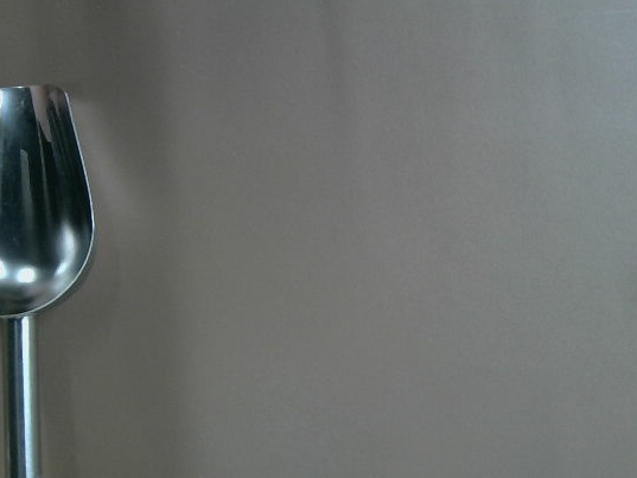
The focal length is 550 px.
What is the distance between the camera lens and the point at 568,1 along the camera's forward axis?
370 mm

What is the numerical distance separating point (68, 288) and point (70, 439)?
0.115 metres

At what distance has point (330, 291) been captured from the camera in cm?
36.6

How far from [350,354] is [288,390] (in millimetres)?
48

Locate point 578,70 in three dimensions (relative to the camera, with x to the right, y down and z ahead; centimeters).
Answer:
(17.5, -11.3, 37.2)

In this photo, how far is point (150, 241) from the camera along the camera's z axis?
358 mm

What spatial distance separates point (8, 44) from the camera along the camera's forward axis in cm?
34.9

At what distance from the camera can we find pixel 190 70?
14.03 inches

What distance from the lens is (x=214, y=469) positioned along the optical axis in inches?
14.37

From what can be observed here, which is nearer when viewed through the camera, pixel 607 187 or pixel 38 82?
pixel 38 82

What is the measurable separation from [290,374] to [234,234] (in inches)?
3.95

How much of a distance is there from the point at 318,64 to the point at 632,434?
1.083 ft

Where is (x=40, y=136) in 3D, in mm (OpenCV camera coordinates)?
(-175, -65, 341)

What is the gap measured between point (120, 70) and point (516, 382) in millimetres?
336

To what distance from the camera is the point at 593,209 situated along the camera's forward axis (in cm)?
37.6

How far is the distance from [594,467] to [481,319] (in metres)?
0.130

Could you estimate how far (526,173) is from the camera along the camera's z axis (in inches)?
14.65

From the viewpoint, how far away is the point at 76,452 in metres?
0.359

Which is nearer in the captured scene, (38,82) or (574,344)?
(38,82)

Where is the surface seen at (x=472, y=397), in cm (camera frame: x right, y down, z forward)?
(10.4, 10.7, 37.4)
